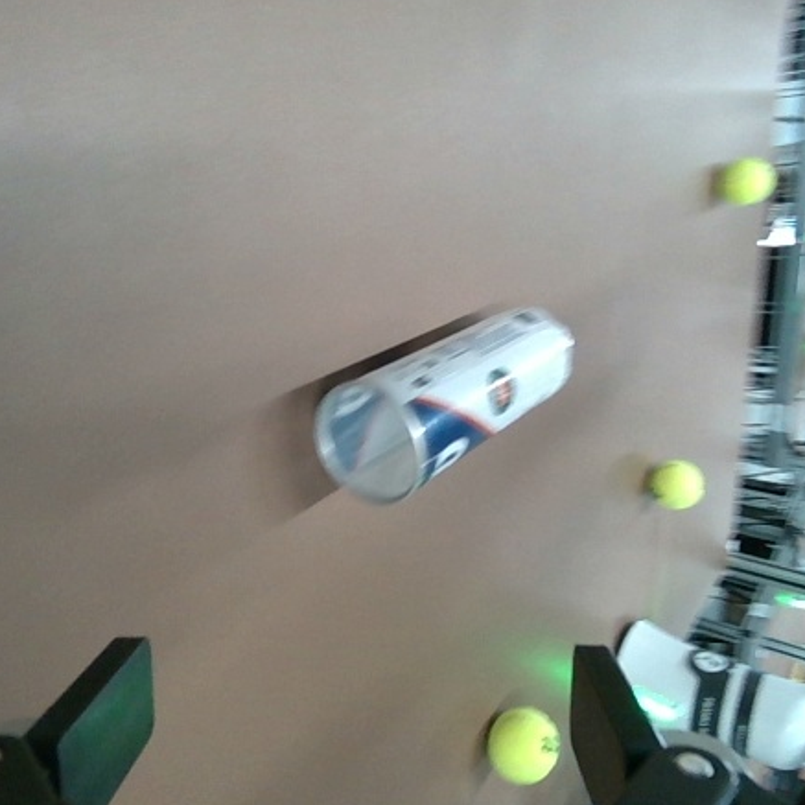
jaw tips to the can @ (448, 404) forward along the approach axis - 26 centimetres.
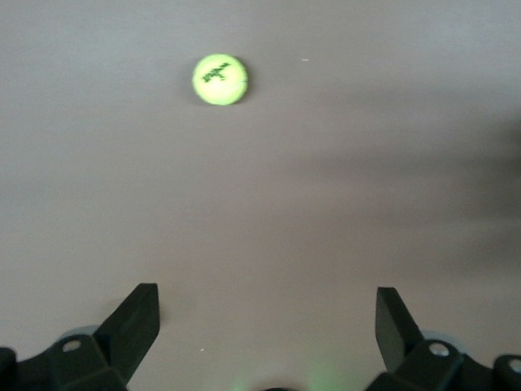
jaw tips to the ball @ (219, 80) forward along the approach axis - 33 centimetres.
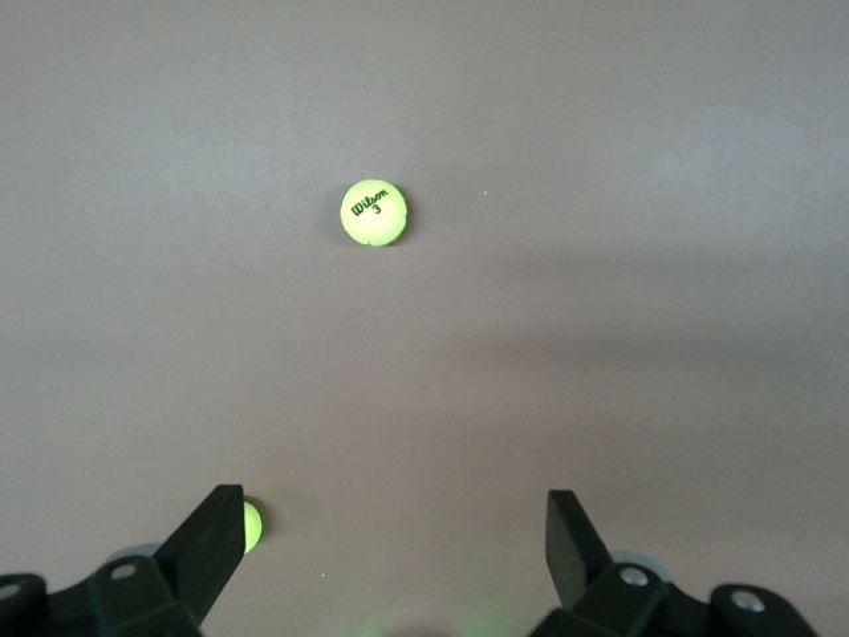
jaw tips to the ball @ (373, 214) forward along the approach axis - 37 centimetres.
